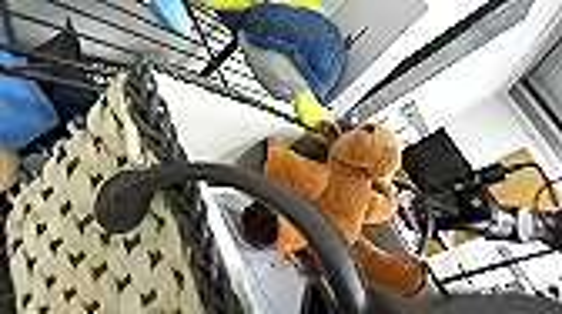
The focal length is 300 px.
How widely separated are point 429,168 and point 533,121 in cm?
217.7

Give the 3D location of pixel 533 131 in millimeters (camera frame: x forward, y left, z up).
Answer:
(3034, -2618, 342)

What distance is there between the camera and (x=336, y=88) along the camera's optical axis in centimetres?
50.7

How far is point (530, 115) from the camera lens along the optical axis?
3.078m

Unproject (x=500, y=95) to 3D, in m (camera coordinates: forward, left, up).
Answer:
(3.117, -2.337, 0.737)

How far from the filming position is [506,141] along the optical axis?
3.108 metres

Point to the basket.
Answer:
(75, 225)

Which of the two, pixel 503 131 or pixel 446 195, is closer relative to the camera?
pixel 446 195

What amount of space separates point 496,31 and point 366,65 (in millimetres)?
1368

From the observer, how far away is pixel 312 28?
44.4cm

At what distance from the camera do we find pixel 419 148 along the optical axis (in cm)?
186.8

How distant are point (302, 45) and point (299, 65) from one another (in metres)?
0.030

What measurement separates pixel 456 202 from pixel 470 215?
0.94 inches

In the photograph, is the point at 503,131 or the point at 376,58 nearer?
the point at 376,58

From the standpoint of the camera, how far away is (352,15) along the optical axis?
0.507 meters

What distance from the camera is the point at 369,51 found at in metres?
0.468

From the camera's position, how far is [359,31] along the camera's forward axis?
48.7 cm
